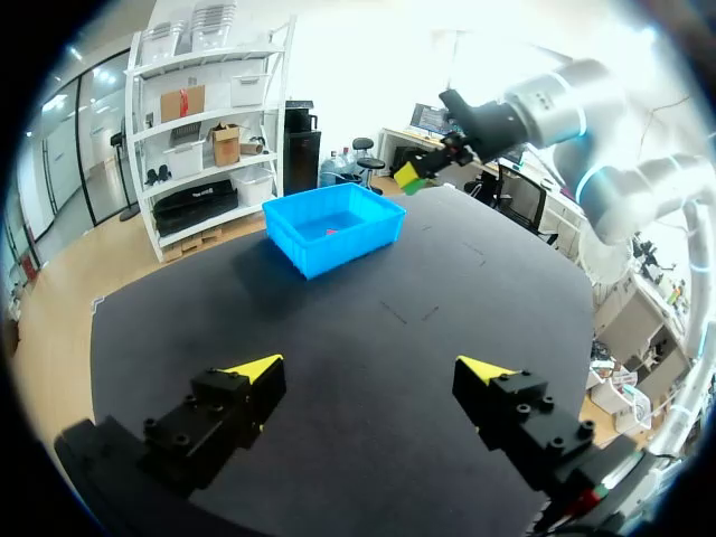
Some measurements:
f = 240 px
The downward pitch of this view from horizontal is 39 deg.
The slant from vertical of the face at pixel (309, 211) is 6 deg.
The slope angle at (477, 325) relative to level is 0 deg.
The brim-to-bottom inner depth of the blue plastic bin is 2.6 inches.
